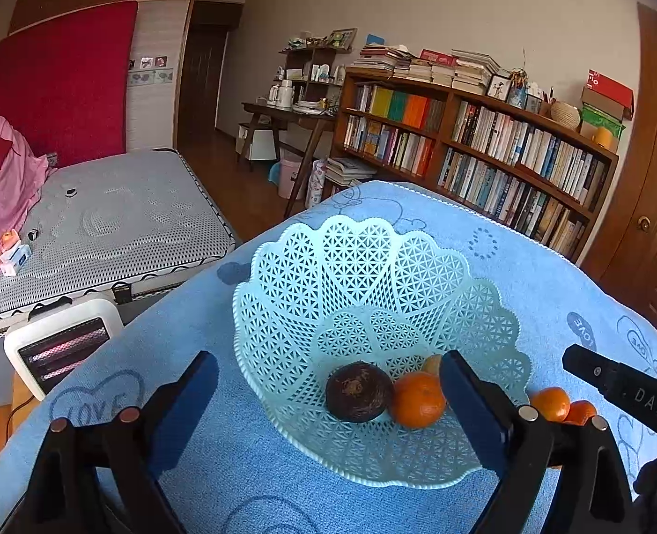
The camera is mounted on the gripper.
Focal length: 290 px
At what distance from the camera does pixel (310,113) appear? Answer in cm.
173.3
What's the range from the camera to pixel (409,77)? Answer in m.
1.254
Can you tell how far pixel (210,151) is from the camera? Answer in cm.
325.8
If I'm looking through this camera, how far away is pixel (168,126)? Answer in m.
2.653
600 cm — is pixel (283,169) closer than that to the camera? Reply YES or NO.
YES.
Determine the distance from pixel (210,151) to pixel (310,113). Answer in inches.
82.8
